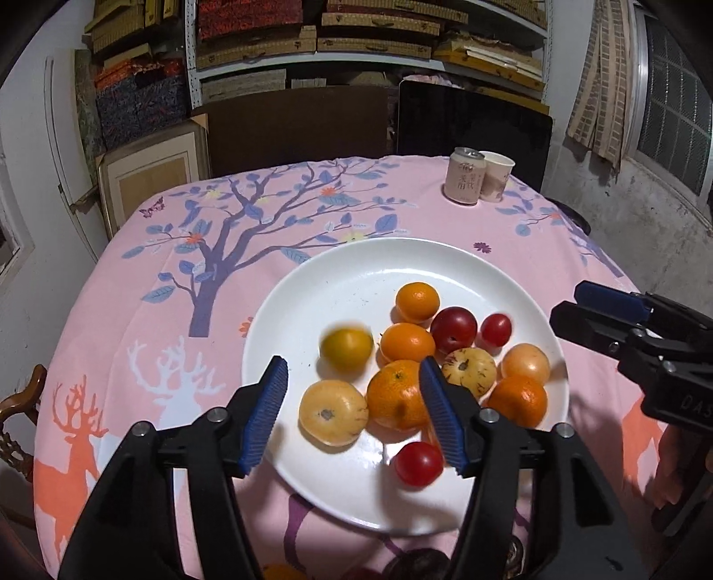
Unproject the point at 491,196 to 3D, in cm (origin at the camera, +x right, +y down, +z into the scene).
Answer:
(25.7, -18.0, 44.0)

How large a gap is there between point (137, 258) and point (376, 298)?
1.132 feet

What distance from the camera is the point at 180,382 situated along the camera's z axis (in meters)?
0.192

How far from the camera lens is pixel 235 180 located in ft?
1.545

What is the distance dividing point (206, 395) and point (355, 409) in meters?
0.126

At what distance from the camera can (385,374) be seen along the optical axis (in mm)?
162

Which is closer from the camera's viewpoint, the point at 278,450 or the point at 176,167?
the point at 278,450

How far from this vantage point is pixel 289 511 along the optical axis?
13.3cm

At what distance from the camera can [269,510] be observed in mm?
131

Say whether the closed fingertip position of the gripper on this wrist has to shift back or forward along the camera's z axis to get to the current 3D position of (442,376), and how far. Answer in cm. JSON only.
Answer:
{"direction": "back", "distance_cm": 3.0}

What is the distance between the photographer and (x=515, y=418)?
14.2cm

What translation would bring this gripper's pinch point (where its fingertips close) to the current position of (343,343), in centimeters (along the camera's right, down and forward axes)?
(-0.6, -0.2, 5.1)

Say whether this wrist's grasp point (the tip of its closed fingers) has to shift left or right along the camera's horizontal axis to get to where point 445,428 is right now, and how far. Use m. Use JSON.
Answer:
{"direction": "right", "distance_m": 0.032}

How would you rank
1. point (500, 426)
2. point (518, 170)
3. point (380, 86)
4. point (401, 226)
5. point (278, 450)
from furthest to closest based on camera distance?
point (518, 170) → point (380, 86) → point (401, 226) → point (278, 450) → point (500, 426)

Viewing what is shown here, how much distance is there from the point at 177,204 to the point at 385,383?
48.7 cm

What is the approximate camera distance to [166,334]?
8.85 inches

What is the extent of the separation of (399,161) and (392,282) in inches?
15.94

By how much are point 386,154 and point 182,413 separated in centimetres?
131.7

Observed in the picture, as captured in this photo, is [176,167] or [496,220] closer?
[496,220]

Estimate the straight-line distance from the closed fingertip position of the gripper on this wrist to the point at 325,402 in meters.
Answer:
0.040

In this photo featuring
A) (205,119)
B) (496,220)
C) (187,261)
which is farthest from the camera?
(205,119)

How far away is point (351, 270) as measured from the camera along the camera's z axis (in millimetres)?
266

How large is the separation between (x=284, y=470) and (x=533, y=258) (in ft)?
1.261

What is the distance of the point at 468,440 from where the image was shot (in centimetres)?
6.7

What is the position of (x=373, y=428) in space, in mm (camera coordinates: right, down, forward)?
(14, 93, 173)

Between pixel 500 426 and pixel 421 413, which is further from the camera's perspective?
pixel 421 413

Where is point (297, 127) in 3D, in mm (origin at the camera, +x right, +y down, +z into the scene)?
(-246, -740, 1041)
